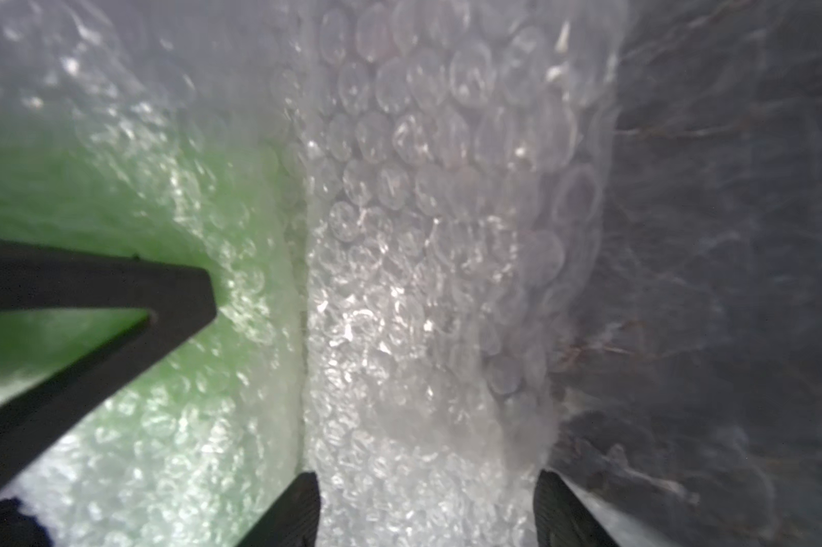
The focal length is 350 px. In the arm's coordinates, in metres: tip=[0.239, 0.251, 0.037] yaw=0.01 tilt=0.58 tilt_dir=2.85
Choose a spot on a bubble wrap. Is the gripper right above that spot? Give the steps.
Bubble wrap: at (402, 404)
Going straight down, the gripper lands at: (469, 437)
Offset right in the picture ≈ -0.027 m
Offset up in the picture ≈ 0.003 m
Picture right, in the arm's axes = (cos(yaw), sin(yaw)) = (cos(0.01), sin(0.01)) = (1.000, 0.010)
Picture up, in the arm's axes = (-sin(yaw), cos(yaw)) = (-0.010, 1.000)
Move = offset right * picture right + offset up * picture up = -0.027 * (1.000, 0.010) + 0.003 * (-0.010, 1.000) = (-0.027, 0.003) m
Target = tip + move = (0.239, 0.251) + (-0.027, 0.003) = (0.212, 0.254) m
Distance to move = sqrt((-0.027)^2 + 0.003^2) = 0.027 m
Lined up (within 0.02 m)? 0.027 >= 0.02, so no
